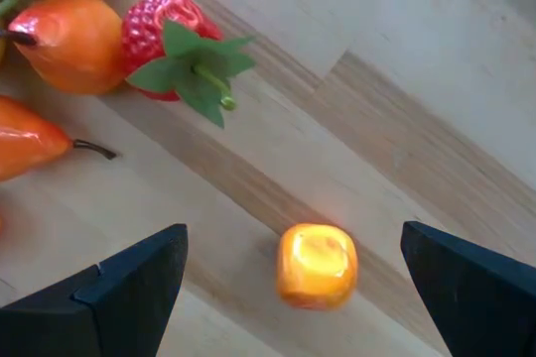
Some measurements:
[request] In the gripper's camera frame: up or down to point at the strawberry?
[reply] Up
[request] Tell me the sideways offset of the strawberry relative to the end effector. Report lengths in meters.
[reply] 0.036 m to the left
[request] In this picture, how far from the camera is the small orange fruit in meters?
[reply] About 0.106 m
